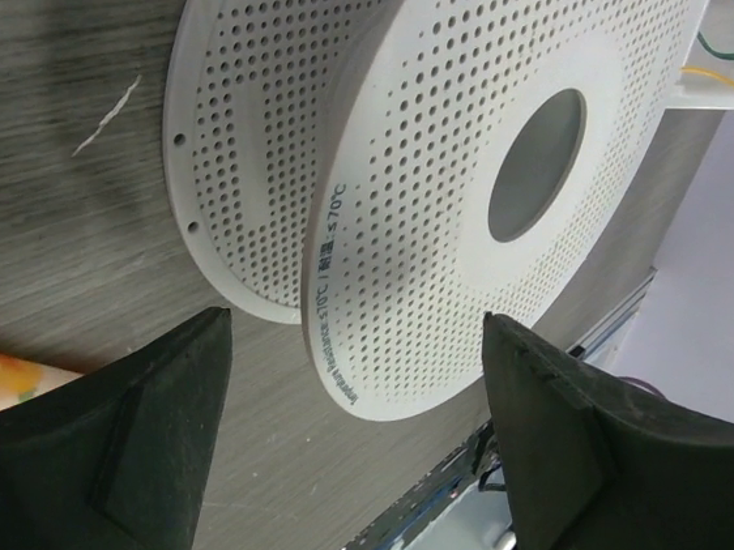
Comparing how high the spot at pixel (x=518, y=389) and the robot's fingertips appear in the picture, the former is lower.
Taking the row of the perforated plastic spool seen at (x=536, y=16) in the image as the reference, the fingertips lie below it.
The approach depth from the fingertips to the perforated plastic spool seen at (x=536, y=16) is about 47 mm.
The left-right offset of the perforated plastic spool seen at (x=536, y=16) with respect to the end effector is 44 mm to the right.
